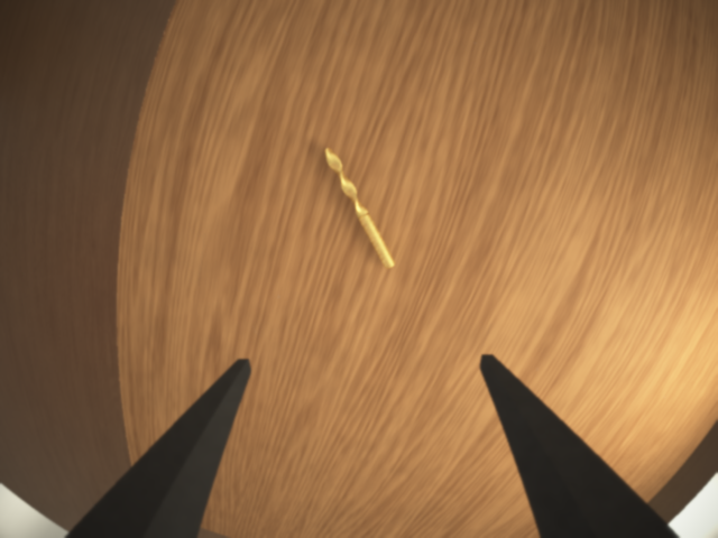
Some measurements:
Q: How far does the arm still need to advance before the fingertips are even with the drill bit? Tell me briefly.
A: The drill bit: 18.8 centimeters.
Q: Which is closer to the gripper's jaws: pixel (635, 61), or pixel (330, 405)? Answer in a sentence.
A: It would be pixel (330, 405).
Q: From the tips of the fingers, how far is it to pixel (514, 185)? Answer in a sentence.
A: The gap is 23.8 centimeters.
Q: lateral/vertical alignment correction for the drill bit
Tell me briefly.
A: About 0.2 centimeters left and 1.4 centimeters up.
